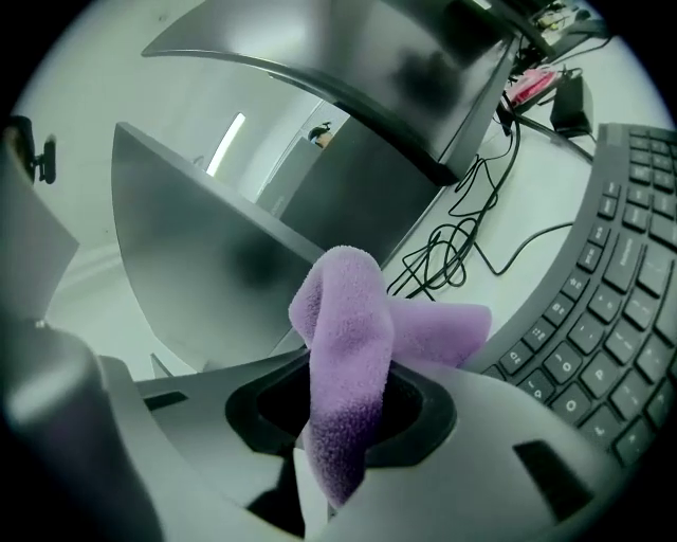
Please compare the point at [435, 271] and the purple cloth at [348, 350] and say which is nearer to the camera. The purple cloth at [348, 350]
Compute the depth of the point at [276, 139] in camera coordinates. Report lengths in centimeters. 216.1 cm
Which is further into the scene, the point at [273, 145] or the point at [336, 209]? The point at [273, 145]
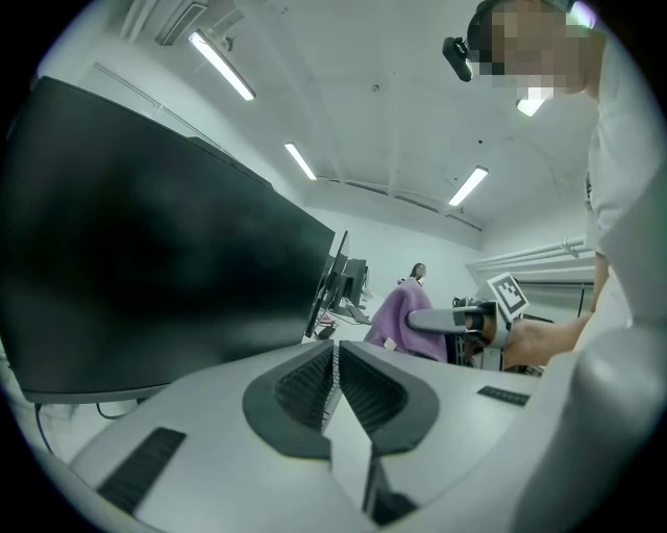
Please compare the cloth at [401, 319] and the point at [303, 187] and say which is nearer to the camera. The cloth at [401, 319]
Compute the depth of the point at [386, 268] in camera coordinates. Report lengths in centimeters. 398.6 cm
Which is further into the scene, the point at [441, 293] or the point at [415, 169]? The point at [441, 293]
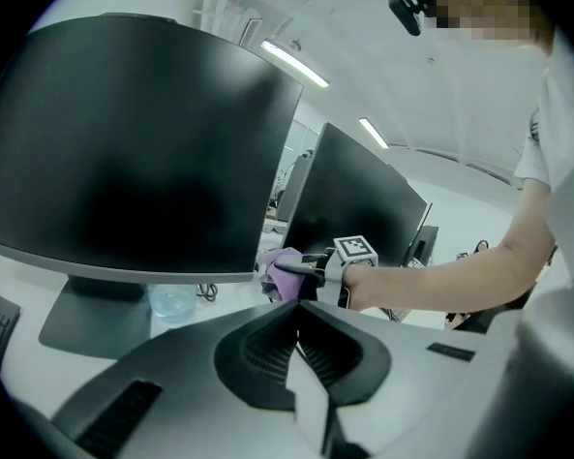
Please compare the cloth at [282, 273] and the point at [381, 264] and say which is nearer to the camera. The cloth at [282, 273]
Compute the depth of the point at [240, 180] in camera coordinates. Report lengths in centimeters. 17.6 cm
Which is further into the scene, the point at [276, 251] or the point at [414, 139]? The point at [414, 139]
